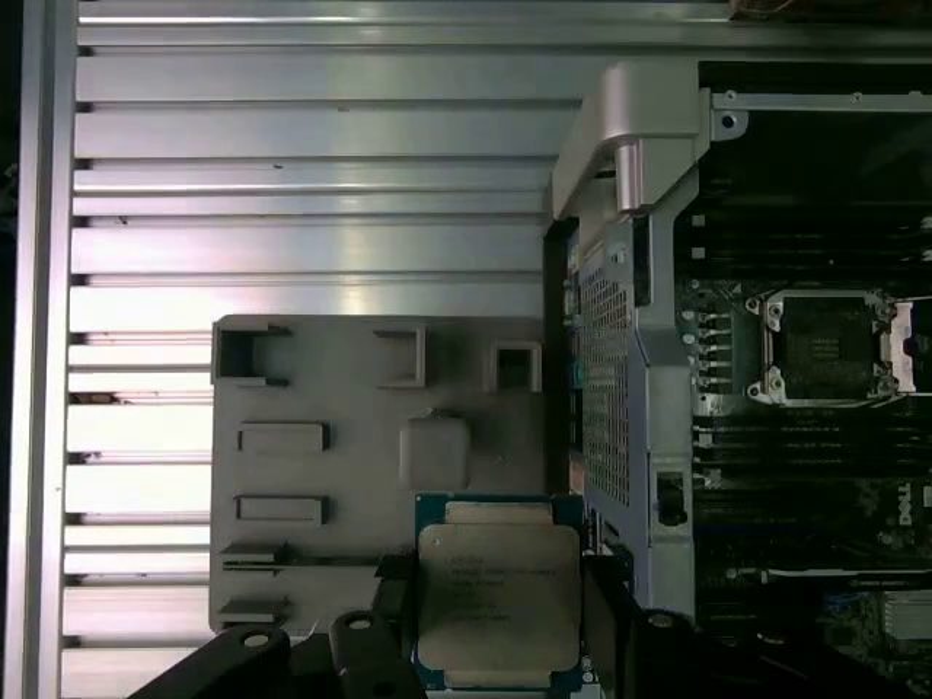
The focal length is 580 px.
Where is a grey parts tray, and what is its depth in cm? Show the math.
Location: (347, 415)
Endpoints: (212, 474), (544, 477)
Apparent size = √((544 - 212)² + (477 - 474)²) = 332 px
Actual size ≈ 21.5 cm
Distance from the camera = focal length · actual size / apparent size = 580 · 21.5 / 332 = 37.6 cm
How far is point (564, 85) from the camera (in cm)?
39.4
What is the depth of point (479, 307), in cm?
38.5
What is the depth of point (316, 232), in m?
0.39
